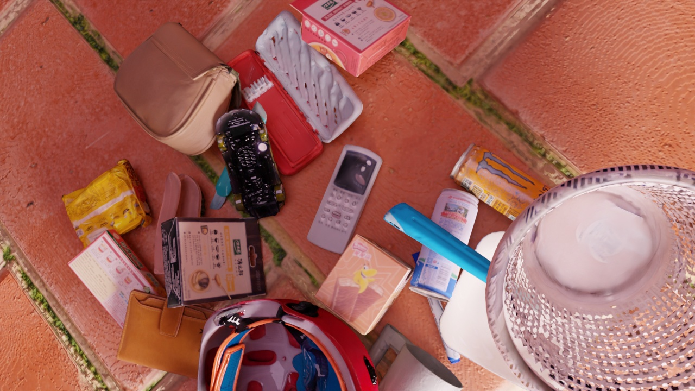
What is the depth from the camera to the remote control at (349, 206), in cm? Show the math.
Opposite edges: (366, 148), (323, 249)
Actual span across the line of sight: about 15.1 cm
Span in the image = sqrt((366 - 323)^2 + (249 - 148)^2) = 110 px
Focal length: about 500 px
Depth = focal length * actual span / span in the image = 500 * 15.1 / 110 = 68.6 cm
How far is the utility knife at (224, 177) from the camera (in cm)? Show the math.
Opposite edges: (263, 107), (213, 209)
Actual span across the line of sight: about 16.2 cm
Span in the image = sqrt((263 - 213)^2 + (209 - 107)^2) = 114 px
Depth = focal length * actual span / span in the image = 500 * 16.2 / 114 = 71.1 cm
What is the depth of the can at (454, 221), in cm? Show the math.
Opposite edges: (461, 190), (428, 296)
Actual span across the line of sight: about 13.9 cm
Span in the image = sqrt((461 - 428)^2 + (296 - 190)^2) = 111 px
Depth = focal length * actual span / span in the image = 500 * 13.9 / 111 = 62.6 cm
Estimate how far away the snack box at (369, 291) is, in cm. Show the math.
Opposite edges: (386, 251), (340, 317)
Actual span across the line of sight: about 10.2 cm
Span in the image = sqrt((386 - 340)^2 + (317 - 251)^2) = 80 px
Depth = focal length * actual span / span in the image = 500 * 10.2 / 80 = 63.8 cm
